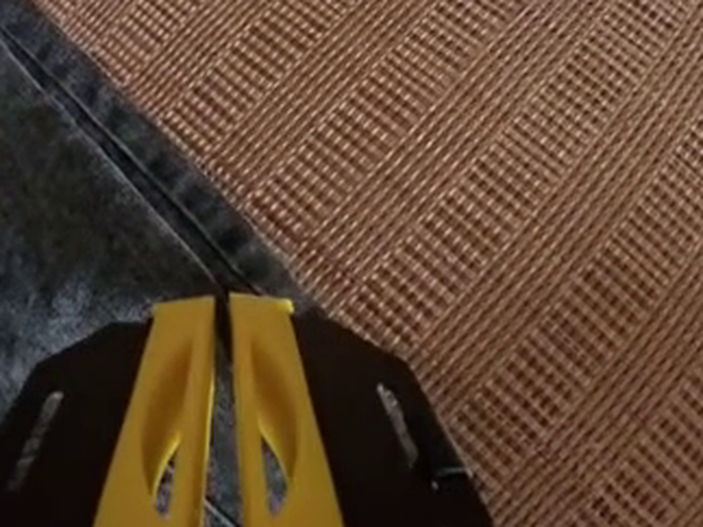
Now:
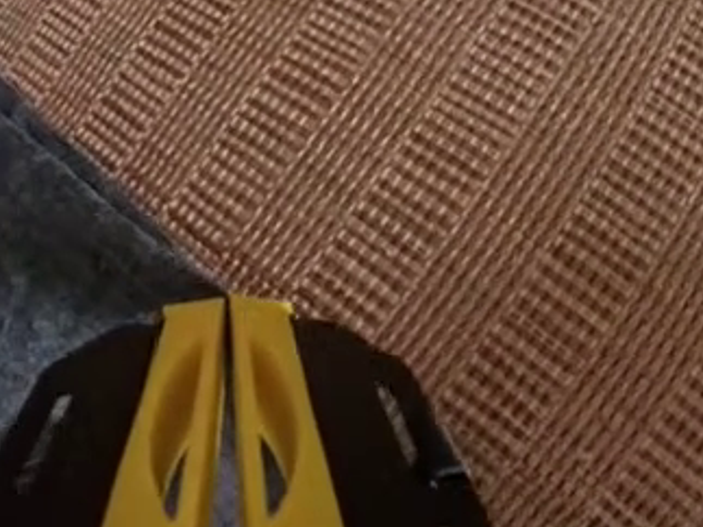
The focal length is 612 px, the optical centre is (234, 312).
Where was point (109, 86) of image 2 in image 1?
[202, 77]
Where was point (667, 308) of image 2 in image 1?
[669, 332]
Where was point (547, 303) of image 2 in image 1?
[576, 317]
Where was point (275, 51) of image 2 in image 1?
[362, 71]
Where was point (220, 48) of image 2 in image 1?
[313, 62]
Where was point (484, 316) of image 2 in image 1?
[524, 322]
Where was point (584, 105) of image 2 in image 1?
[619, 159]
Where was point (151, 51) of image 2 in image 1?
[245, 52]
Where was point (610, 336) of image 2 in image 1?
[623, 350]
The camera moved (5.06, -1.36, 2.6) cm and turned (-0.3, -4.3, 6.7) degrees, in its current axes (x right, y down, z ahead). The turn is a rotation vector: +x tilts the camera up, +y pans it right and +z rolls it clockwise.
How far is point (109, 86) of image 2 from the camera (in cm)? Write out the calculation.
Match in image 1: (202, 77)
Lens distortion: too large to triangulate
Depth: about 27.0 cm
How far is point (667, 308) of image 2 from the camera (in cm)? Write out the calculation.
Match in image 1: (669, 332)
Lens distortion: too large to triangulate
Depth: about 17.9 cm
